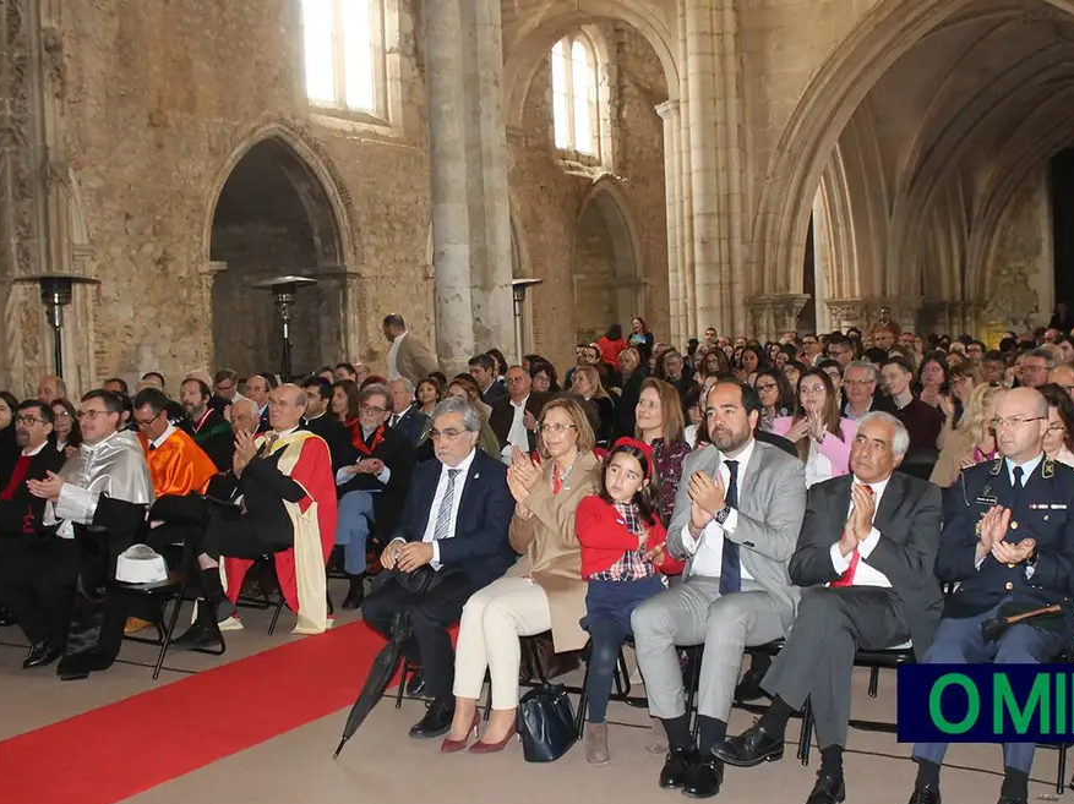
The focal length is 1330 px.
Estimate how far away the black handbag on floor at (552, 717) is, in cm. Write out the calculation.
Edge pixels: (546, 682), (546, 763)
Actual size ≈ 30.6 cm
Size in pixels = 763 − 682 = 81 px
Depth = focal length × actual size ÷ size in pixels = 1330 × 30.6 ÷ 81 = 502.4 cm
